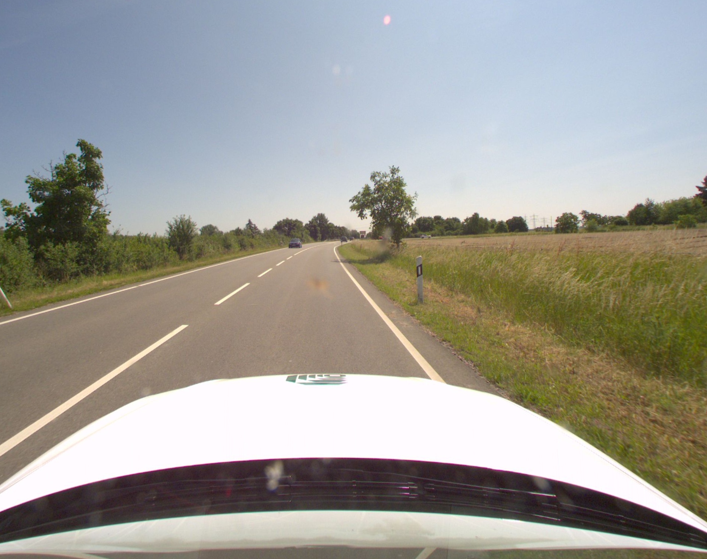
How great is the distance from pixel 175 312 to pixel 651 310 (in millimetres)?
7667

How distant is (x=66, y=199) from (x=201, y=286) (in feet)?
29.1

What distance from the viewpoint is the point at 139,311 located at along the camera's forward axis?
24.7ft

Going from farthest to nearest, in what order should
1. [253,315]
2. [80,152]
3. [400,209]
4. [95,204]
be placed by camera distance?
[400,209], [95,204], [80,152], [253,315]

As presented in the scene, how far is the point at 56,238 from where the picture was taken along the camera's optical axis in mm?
14485

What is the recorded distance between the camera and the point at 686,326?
190 inches

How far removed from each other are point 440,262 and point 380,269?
506cm

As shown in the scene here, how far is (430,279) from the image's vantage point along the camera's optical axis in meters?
13.0

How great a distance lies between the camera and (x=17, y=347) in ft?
16.0

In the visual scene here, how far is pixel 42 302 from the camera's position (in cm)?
828

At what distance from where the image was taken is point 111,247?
52.5 ft

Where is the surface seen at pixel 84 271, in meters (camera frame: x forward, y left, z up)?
(14.91, 11.86, 0.30)

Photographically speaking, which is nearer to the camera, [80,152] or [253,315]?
[253,315]

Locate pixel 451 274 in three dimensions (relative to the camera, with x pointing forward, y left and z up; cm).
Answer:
(1124, -281, 19)

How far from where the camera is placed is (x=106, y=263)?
15.1m

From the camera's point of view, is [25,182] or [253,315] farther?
[25,182]

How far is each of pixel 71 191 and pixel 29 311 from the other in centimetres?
1058

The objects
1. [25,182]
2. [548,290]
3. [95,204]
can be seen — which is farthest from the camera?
[95,204]

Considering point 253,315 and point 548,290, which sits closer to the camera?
point 548,290

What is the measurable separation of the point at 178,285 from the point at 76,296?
2840 millimetres

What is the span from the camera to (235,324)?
6420mm

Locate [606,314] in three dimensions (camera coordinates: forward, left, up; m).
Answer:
(6.14, -3.77, -0.48)

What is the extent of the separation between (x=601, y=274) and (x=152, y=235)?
2762cm
